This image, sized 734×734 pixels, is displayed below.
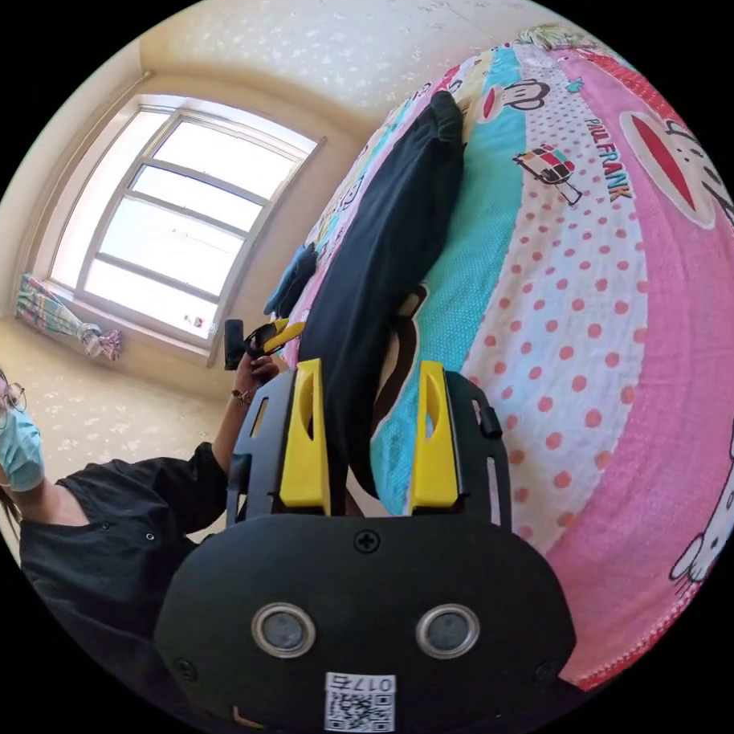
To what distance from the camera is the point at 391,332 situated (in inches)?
8.24

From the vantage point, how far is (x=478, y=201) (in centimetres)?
17.3

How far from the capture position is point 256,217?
1.263 meters

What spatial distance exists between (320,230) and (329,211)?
0.113m

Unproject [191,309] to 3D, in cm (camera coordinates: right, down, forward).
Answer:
(-119.6, -39.6, 124.0)

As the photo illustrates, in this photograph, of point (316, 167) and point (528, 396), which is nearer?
point (528, 396)

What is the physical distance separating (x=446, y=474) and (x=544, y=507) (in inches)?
2.43

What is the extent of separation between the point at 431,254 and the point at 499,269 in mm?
78

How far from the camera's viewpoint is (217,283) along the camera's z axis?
1.288 meters

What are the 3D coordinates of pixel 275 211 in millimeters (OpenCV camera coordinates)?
(-571, -975, 1155)

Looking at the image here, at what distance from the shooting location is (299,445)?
73mm

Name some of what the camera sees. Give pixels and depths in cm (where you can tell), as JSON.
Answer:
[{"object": "window", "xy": [165, 225]}, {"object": "small dark blue cloth", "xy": [290, 272], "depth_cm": 65.1}]

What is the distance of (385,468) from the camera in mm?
164

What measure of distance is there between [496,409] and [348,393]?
0.134 meters

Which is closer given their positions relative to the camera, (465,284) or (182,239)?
(465,284)

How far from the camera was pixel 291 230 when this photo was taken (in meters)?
1.225

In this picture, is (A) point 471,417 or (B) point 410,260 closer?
(A) point 471,417

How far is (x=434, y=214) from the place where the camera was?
0.199 meters
